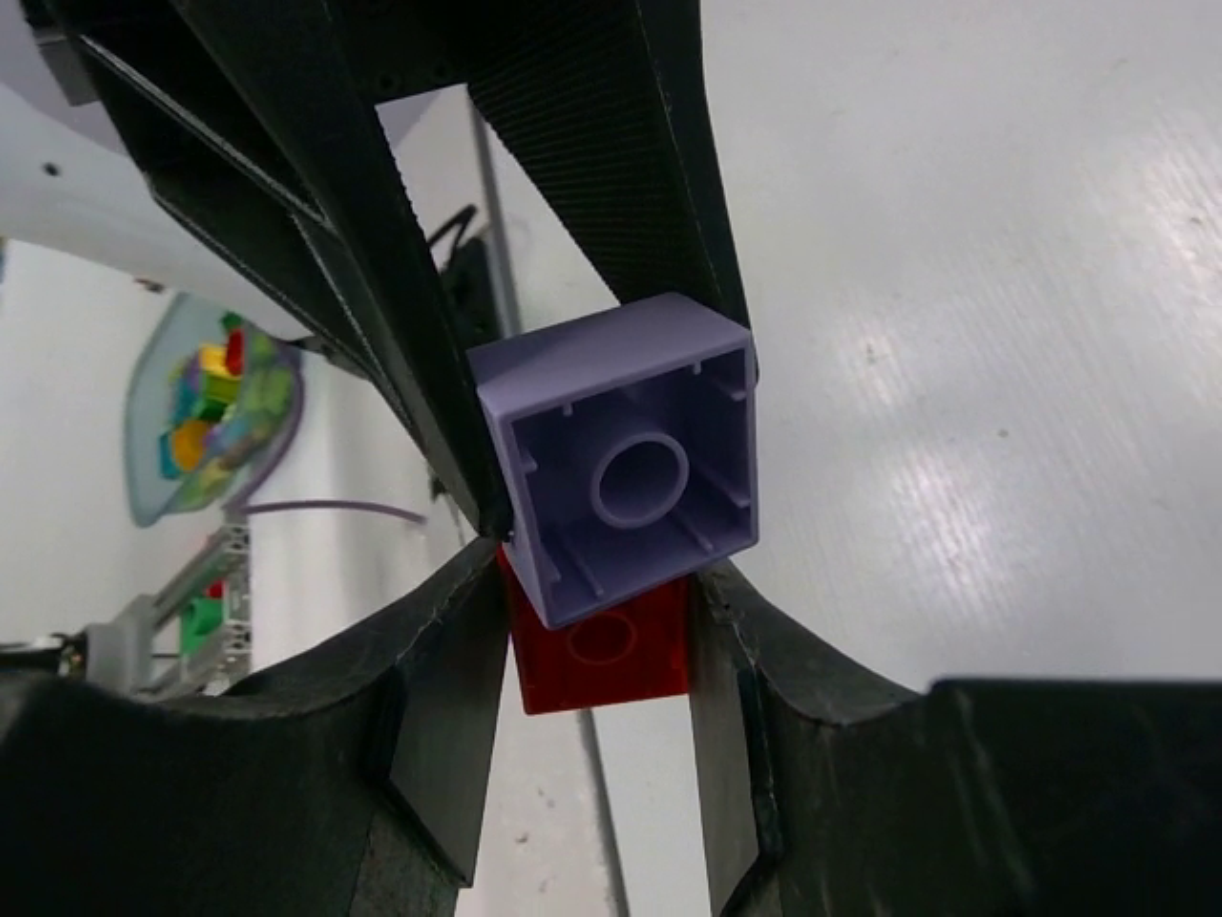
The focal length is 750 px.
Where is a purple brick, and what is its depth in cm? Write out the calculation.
Location: (617, 409)
Opposite edges: (592, 317), (667, 579)
Span in the image = sqrt((667 - 592)**2 + (579 - 317)**2) = 273 px
True span ~ 3.8 cm
Distance from the camera = focal length * true span / span in the image = 750 * 3.8 / 273 = 10.4 cm
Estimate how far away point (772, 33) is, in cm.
44.7
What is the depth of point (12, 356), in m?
1.830
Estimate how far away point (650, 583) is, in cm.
10.5
